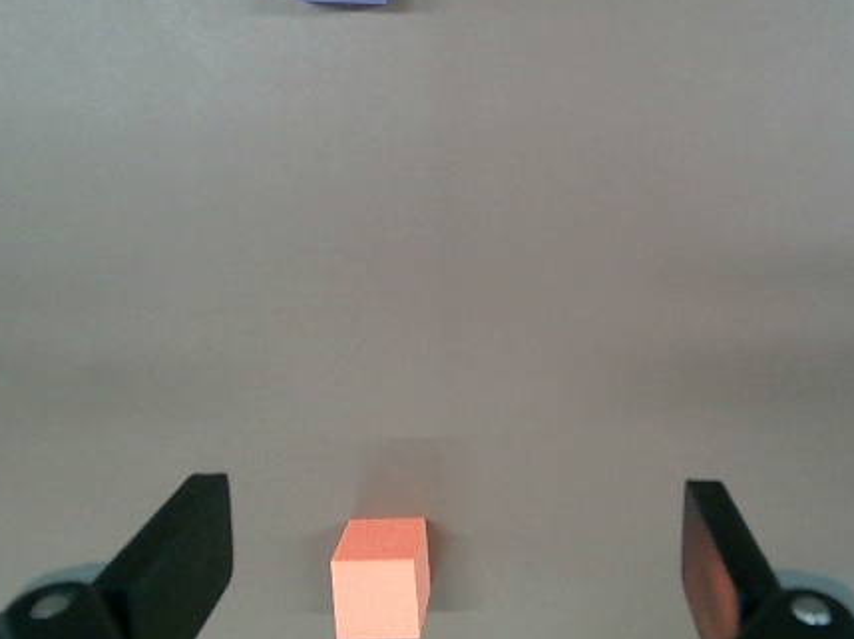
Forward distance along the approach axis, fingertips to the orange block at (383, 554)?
Around 14.6 inches.
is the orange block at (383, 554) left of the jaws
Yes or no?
Yes.
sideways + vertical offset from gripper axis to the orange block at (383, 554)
Left: 3.2 inches, down: 9.2 inches.
